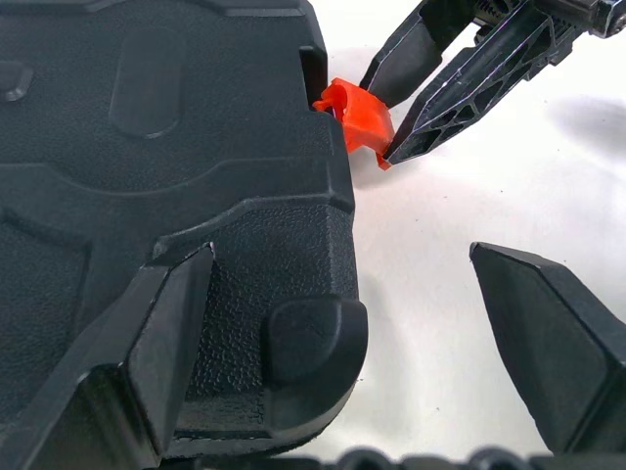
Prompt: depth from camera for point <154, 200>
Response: Approx. 11.1 centimeters.

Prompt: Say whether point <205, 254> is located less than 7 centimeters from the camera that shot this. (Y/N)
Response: N.

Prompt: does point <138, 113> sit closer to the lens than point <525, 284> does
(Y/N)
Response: N.

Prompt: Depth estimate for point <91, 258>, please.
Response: Approx. 10.0 centimeters.

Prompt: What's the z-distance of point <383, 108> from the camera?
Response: Approx. 17.0 centimeters.

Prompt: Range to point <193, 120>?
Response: Approx. 12.8 centimeters.

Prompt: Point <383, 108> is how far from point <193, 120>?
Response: Approx. 8.5 centimeters.

